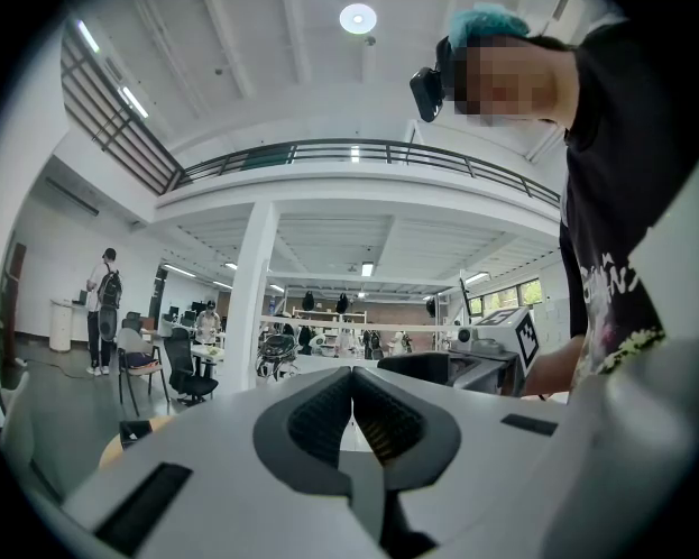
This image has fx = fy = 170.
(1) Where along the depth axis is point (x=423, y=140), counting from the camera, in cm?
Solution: 254.7 centimeters or so.
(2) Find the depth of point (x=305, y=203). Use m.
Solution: Depth: 1.738 meters.
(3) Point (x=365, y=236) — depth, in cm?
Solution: Roughly 280.5 centimeters from the viewpoint.
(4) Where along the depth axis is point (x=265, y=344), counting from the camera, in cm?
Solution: I'd estimate 144.5 centimeters.
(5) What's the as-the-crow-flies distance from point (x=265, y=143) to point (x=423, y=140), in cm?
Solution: The distance is about 426.5 centimeters.
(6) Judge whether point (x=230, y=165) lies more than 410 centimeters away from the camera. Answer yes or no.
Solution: No
